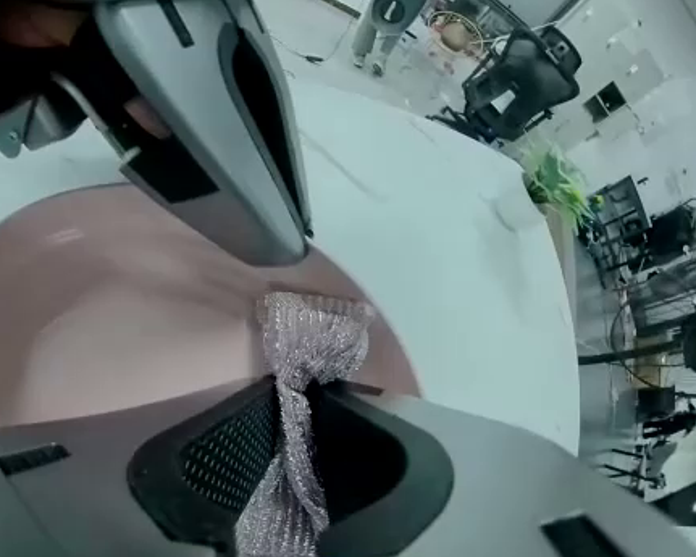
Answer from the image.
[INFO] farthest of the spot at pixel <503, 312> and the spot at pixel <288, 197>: spot at pixel <503, 312>
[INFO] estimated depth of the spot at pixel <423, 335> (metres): 0.166
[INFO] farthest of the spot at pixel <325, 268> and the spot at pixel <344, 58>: spot at pixel <344, 58>
